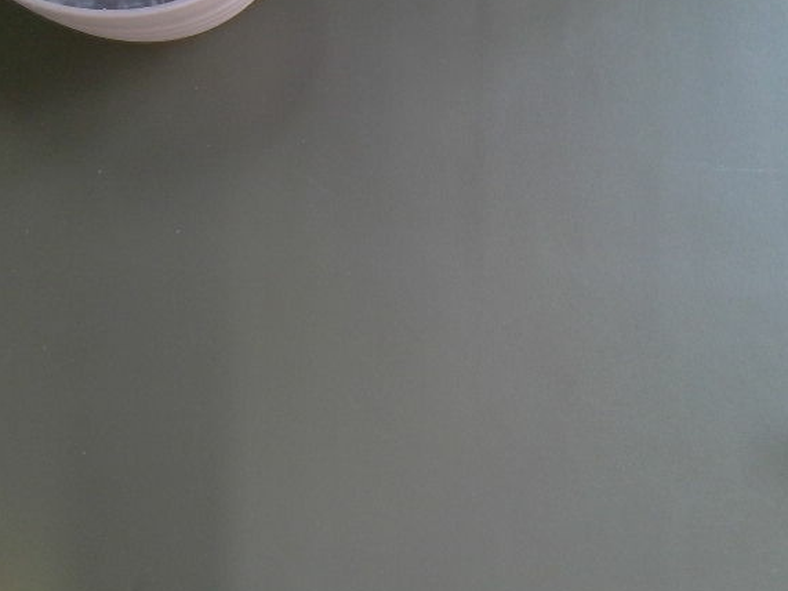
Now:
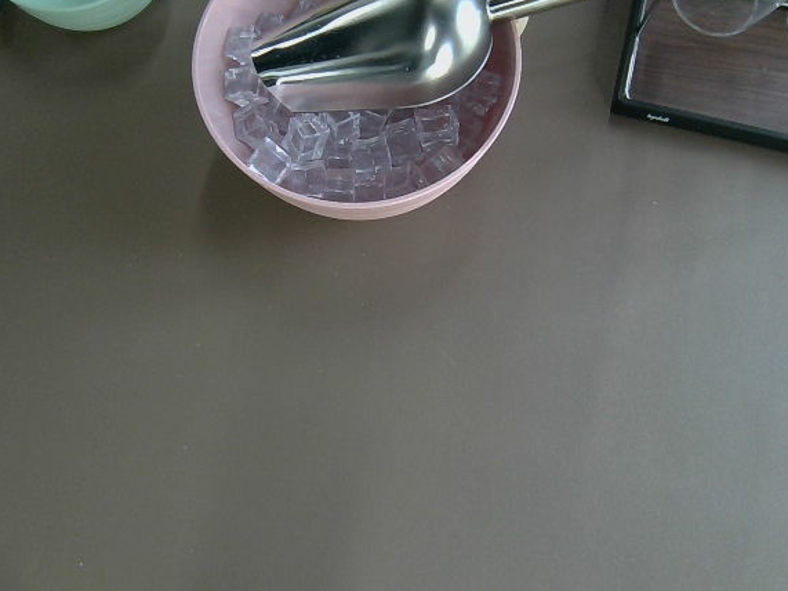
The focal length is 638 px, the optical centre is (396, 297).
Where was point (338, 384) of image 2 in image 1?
[204, 240]
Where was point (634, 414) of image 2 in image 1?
[525, 205]
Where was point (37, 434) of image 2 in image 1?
out of view
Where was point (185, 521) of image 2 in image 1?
[69, 422]
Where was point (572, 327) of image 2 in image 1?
[446, 126]
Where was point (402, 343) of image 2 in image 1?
[265, 180]
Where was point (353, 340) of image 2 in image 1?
[209, 188]
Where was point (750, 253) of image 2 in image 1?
[619, 8]
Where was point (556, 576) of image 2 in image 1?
[474, 382]
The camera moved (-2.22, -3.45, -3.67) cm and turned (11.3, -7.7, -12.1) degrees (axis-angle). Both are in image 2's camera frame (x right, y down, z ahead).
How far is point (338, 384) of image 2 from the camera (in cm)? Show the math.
Match in image 1: (204, 240)
Lens distortion: small
Corrected for the turn = (204, 240) rotated by (-11.3, 7.7, 12.1) degrees = (297, 336)
Parallax in y = 336 − 384 = -48 px
Pixels from centre = 336 − 297 = 39 px
Depth = (focal length × move down − pixels from centre × move ahead) ÷ parallax = (638 × (-3.45) − 39 × (-3.67)) ÷ (-48) = (-2201.1 − (-143.13)) ÷ (-48) = -2057.97 ÷ (-48) = 42.9 cm
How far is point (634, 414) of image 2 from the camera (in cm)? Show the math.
Match in image 1: (525, 205)
Lens distortion: small
Corrected for the turn = (525, 205) rotated by (-11.3, 7.7, 12.1) degrees = (620, 369)
Parallax in y = 369 − 414 = -45 px
Pixels from centre = 369 − 297 = 72 px
Depth = (focal length × move down − pixels from centre × move ahead) ÷ parallax = (638 × (-3.45) − 72 × (-3.67)) ÷ (-45) = (-2201.1 − (-264.24)) ÷ (-45) = -1936.86 ÷ (-45) = 43.0 cm
